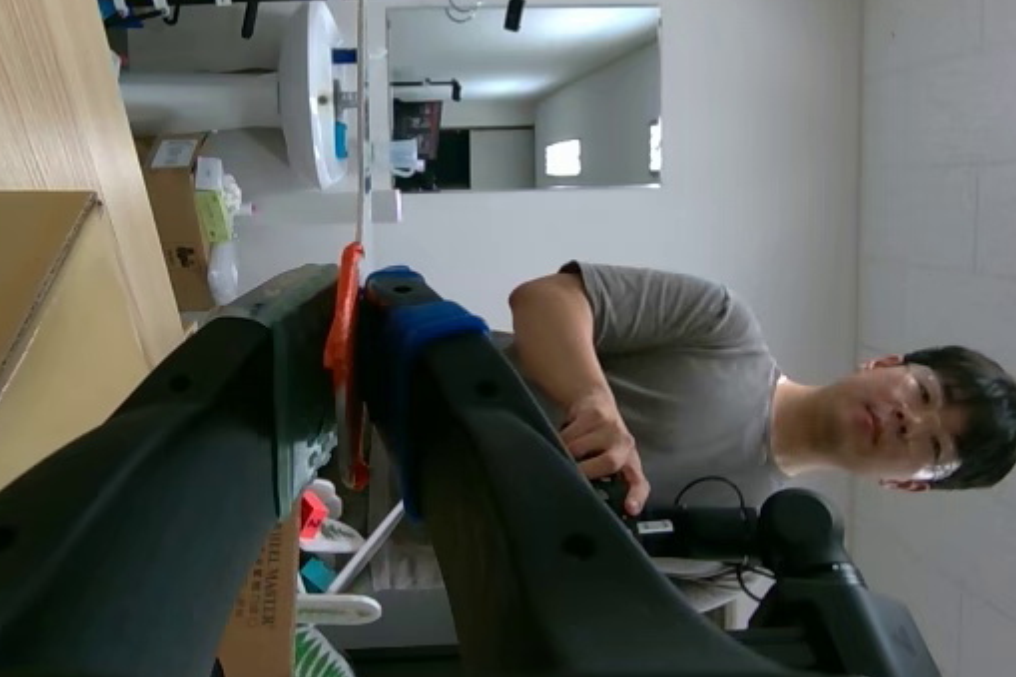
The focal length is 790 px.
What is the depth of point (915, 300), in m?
2.256
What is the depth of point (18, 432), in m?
0.140
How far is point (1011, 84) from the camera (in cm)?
189.6
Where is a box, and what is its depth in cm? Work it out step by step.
Location: (170, 162)
Edges: (174, 134), (182, 310)
Size in the image = sqrt((182 - 174)**2 + (310 - 134)**2) = 176 px
Actual size ~ 49.1 cm
Depth = focal length * actual size / size in the image = 790 * 49.1 / 176 = 220.4 cm
